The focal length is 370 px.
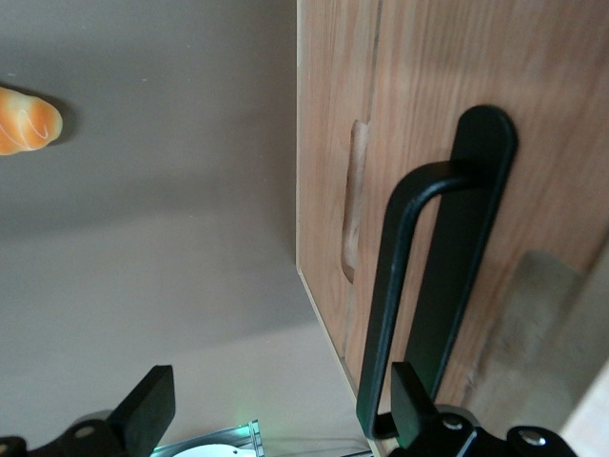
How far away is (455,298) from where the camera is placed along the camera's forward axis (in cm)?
15.6

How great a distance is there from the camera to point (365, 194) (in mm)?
239

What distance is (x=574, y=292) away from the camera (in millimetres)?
107

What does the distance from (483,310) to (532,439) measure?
59mm

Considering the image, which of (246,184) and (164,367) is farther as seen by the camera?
(246,184)

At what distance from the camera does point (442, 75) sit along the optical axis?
0.499 ft

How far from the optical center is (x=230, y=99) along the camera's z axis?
34.6 centimetres

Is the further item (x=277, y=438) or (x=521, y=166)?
(x=277, y=438)

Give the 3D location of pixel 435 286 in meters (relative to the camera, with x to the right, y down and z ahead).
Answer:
(0.058, 0.024, 0.168)

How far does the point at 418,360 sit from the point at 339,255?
12.7 centimetres

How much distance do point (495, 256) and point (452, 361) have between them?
0.203 feet

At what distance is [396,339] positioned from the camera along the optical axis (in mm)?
218

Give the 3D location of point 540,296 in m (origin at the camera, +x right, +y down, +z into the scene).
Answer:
(0.076, 0.020, 0.120)

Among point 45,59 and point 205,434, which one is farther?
point 205,434

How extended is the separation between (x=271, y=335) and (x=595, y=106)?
0.482 metres

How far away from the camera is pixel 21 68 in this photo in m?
0.291

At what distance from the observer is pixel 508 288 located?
132 mm

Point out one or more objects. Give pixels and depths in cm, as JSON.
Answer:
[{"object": "top drawer", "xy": [495, 76], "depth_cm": 12.5}, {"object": "long black bar handle", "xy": [446, 276], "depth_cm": 15.9}]
